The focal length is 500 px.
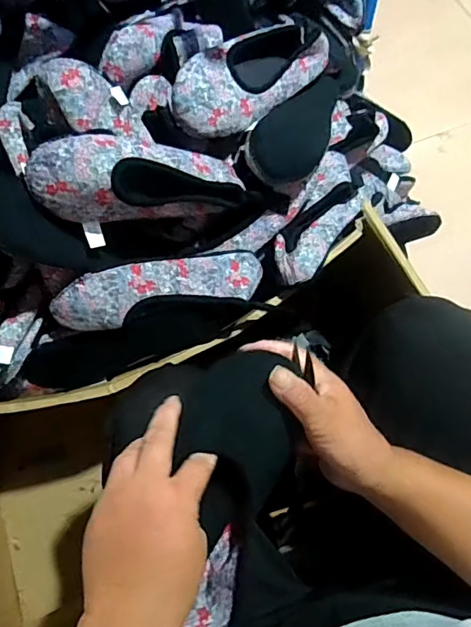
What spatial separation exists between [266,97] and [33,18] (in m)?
0.34

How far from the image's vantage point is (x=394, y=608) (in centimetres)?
39.7

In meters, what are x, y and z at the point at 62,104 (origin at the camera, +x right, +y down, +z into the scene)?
(-0.194, -0.235, 0.560)

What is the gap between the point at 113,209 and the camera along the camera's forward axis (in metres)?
0.56

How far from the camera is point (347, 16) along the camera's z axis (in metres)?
0.82

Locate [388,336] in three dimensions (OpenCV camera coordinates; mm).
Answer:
(152, 23, 494)

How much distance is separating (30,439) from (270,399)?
62.0 cm

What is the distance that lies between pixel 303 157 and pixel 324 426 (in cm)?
39.2

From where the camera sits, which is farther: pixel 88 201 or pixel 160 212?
pixel 160 212

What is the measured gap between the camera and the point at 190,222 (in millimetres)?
648

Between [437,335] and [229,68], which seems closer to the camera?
[437,335]

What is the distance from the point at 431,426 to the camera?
0.47 m

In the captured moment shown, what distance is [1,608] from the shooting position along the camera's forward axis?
74.1 centimetres

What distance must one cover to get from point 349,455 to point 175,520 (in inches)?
5.58

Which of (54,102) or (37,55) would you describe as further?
(37,55)

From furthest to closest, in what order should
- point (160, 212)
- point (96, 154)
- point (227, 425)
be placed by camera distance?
point (160, 212) > point (96, 154) > point (227, 425)

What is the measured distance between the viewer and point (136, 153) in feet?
1.84

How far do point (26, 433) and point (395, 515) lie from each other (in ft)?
2.18

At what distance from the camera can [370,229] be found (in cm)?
70.1

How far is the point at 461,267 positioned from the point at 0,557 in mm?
1190

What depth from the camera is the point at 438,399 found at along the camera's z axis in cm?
47.4

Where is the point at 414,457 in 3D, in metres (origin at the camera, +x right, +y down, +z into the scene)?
(0.143, 0.116, 0.400)

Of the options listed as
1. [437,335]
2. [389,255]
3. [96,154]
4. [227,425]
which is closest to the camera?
[227,425]
